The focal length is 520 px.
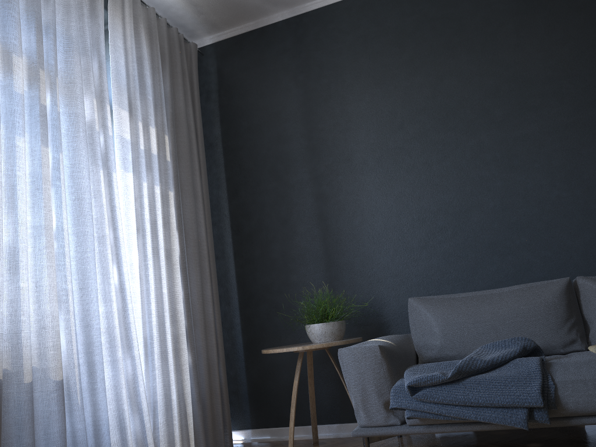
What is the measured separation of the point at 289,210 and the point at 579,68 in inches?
78.5

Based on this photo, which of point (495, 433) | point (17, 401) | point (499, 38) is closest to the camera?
point (17, 401)

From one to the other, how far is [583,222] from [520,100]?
825 millimetres

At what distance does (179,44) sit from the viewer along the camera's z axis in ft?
11.3

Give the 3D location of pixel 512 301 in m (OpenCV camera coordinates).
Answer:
(1.13, 0.36, 2.71)

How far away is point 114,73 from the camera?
2.80m

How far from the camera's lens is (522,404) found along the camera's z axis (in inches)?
79.9

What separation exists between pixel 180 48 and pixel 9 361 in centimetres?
239

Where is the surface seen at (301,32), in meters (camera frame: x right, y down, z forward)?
(0.03, -1.45, 3.75)

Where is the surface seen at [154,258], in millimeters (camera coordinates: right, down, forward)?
(-780, 147, 2806)

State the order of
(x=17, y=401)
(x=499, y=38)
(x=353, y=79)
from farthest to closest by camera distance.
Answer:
1. (x=353, y=79)
2. (x=499, y=38)
3. (x=17, y=401)

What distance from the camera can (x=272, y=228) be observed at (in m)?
3.63

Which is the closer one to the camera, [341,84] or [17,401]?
[17,401]

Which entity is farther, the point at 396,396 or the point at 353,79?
the point at 353,79

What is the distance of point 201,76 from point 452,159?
2018 millimetres

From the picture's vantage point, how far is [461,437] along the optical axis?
2.86 metres

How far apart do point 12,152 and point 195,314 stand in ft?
4.71

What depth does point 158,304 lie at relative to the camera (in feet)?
9.05

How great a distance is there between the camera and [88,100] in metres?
2.48

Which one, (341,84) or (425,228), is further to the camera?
(341,84)

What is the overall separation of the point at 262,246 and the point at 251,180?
0.49 meters

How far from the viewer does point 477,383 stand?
2178mm

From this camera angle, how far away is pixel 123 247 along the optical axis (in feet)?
8.17
